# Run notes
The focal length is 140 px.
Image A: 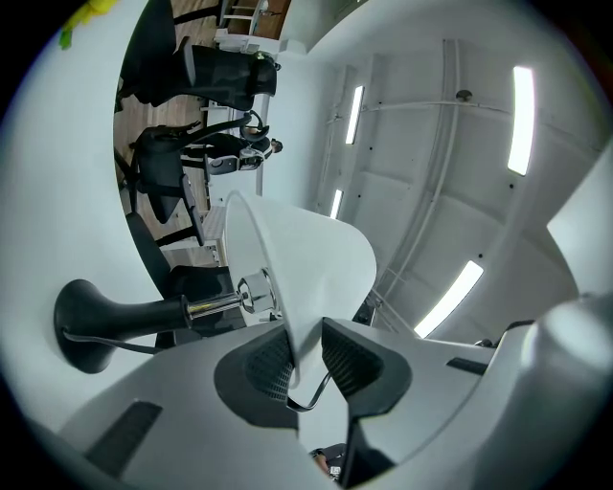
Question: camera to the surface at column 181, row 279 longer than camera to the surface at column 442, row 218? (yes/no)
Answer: no

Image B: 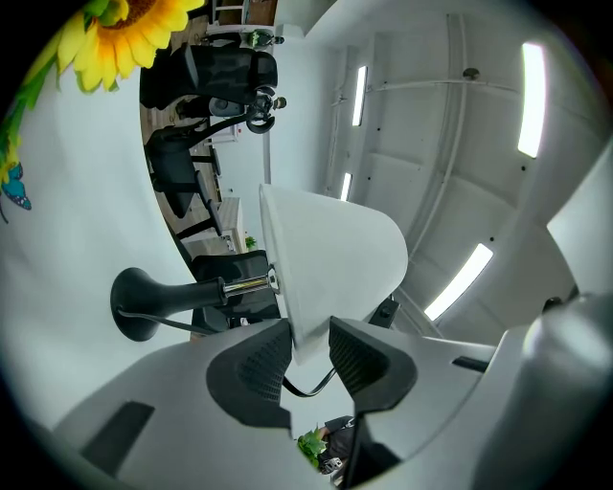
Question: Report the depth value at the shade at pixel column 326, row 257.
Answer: 0.11 metres

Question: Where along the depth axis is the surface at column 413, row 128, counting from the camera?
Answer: 1.69 metres

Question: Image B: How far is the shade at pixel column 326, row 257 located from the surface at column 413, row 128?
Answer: 3.04 metres

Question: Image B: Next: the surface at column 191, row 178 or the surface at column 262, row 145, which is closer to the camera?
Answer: the surface at column 191, row 178

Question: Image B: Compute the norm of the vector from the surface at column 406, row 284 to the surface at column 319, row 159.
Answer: 3.57 metres

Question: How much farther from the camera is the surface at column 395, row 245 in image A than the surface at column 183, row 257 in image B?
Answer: 1.57 metres

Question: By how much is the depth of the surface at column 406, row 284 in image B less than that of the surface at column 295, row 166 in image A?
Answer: 0.84 metres

